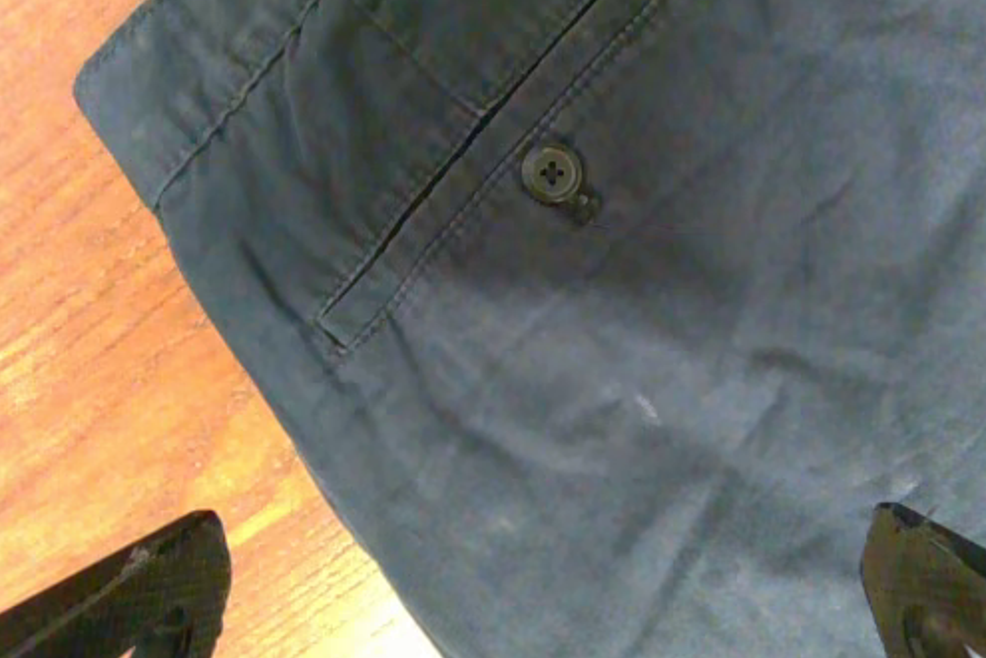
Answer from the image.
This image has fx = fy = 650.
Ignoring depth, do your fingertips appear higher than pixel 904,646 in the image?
yep
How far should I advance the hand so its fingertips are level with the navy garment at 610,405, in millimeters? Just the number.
71
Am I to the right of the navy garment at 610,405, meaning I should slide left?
nope
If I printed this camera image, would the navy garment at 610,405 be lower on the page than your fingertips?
nope
